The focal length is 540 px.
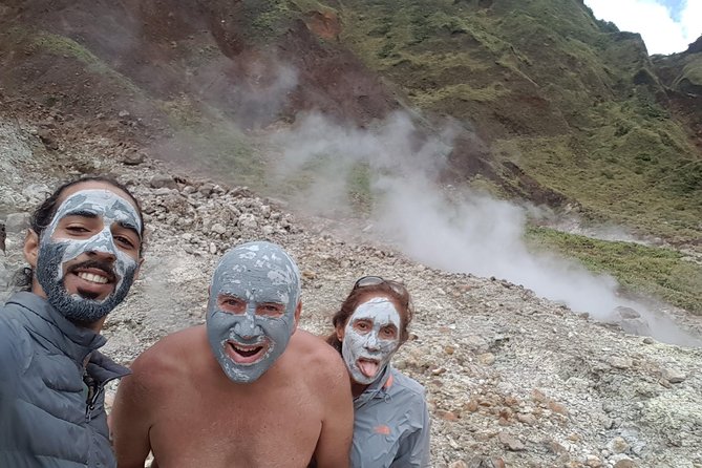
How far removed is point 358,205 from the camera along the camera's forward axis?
36.2 feet

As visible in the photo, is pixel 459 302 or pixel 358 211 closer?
pixel 459 302

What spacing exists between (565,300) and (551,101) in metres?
19.1

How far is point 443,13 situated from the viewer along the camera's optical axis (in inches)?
1113

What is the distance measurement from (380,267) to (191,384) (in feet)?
19.3

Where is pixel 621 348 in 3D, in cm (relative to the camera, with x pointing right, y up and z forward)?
(277, -118, 554)

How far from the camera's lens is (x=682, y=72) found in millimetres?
36156

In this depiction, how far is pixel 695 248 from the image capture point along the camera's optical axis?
48.0 ft

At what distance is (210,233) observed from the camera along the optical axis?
23.5 ft

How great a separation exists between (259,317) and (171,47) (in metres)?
14.3

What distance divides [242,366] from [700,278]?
12734 mm

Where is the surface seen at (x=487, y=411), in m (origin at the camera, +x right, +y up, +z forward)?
(1.08, -1.41, 4.29)

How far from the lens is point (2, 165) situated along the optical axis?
781cm

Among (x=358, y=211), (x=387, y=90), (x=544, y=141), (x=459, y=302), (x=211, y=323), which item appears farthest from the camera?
(x=544, y=141)

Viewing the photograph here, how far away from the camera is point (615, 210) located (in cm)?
1827

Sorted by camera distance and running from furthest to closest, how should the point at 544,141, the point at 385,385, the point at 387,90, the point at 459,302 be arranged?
the point at 544,141, the point at 387,90, the point at 459,302, the point at 385,385

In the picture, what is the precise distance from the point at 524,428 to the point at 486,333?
170 centimetres

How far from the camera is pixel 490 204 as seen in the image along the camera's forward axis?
14797 millimetres

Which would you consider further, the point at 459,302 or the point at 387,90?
the point at 387,90

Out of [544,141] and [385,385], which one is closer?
[385,385]

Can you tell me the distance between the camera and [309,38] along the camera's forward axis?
57.6 ft

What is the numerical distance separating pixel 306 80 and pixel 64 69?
23.7 feet

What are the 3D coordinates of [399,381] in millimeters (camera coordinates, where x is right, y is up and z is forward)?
(186, -568, 2082)
